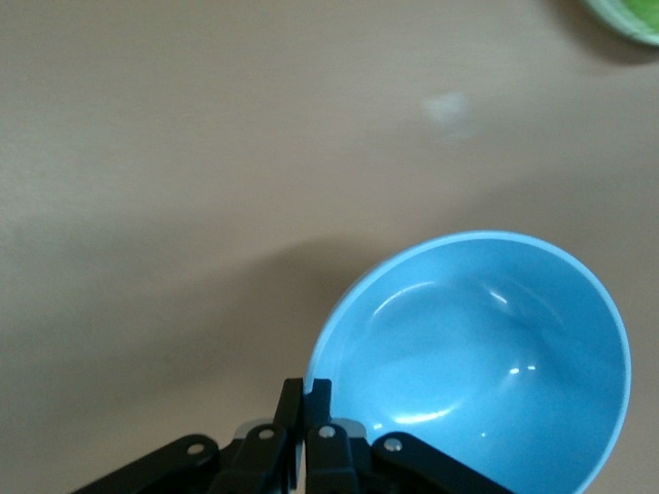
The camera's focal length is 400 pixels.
d(the spot at pixel <353, 448>, the spot at pixel <503, 81>) (millimeters) = 250
the spot at pixel <547, 401> vs the spot at pixel <353, 448> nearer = spot at pixel <353, 448>
depth to the spot at pixel <221, 63> (millimeters) = 237
larger camera distance the spot at pixel <351, 224> or the spot at pixel <412, 372> = spot at pixel <351, 224>
the spot at pixel <487, 145> depth value (millimeters) = 272
the spot at pixel <503, 81> depth value (millimeters) = 264
